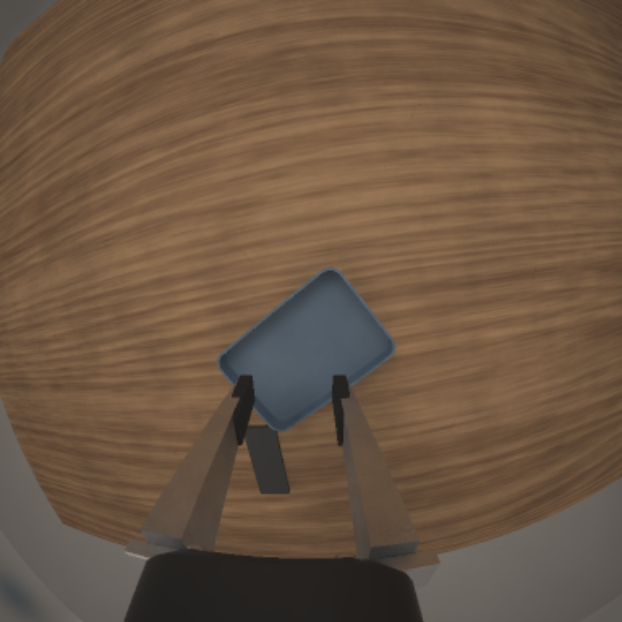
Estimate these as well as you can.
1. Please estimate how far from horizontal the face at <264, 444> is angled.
0 deg.
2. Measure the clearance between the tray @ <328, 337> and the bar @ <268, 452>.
0.4cm.
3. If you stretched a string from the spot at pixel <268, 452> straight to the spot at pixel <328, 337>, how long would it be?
11.2cm.
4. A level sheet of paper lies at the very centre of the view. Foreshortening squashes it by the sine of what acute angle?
80 deg.
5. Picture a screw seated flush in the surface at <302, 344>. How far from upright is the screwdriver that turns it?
0 deg.
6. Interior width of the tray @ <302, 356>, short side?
7.3cm.
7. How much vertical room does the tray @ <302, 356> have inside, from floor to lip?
1.4cm.
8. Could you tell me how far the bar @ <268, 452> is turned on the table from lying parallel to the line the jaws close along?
83 deg.
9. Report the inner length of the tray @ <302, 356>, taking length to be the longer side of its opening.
11.0cm.
